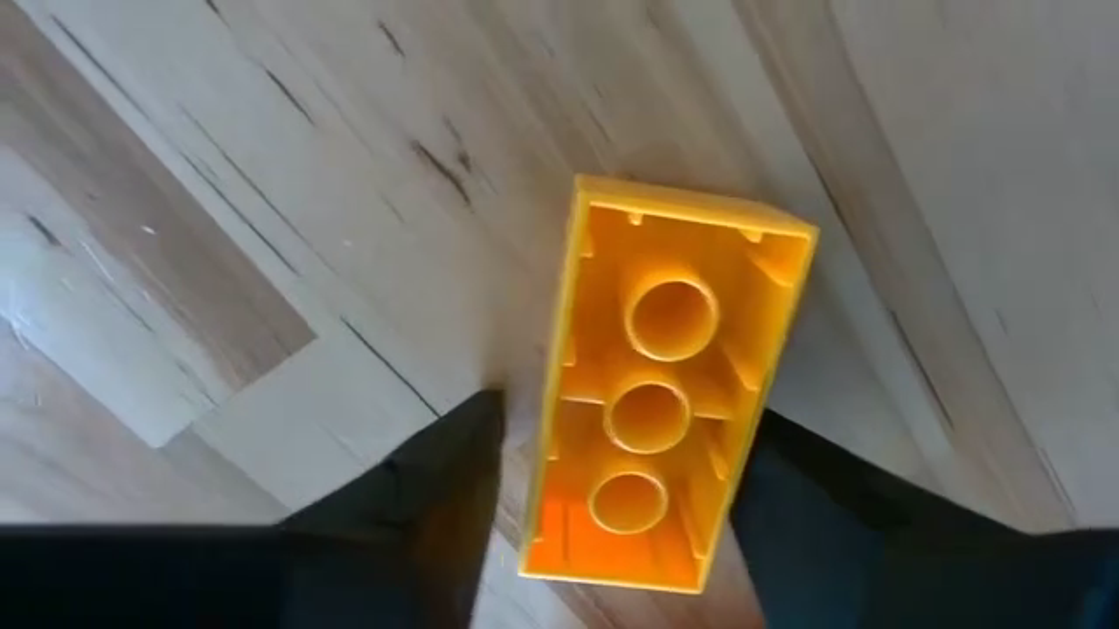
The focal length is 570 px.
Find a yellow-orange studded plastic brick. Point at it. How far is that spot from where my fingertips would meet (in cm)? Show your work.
Where the fingertips would meet: pixel (616, 419), depth ≈ 11.0 cm
Yellow-orange studded plastic brick: pixel (665, 402), depth ≈ 8.9 cm
Ahead = object depth - fingertip depth = 8.9 - 11.0 = -2.1 cm
Right of the fingertips ≈ 0.6 cm
Down from the fingertips ≈ -0.6 cm
Total distance = sqrt(ahead^2 + right^2 + down^2) = sqrt((-2.1)^2 + 0.6^2 + (-0.6)^2) = 2.3 cm
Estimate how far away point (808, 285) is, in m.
0.10
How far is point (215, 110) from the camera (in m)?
0.09
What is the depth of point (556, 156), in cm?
9.4
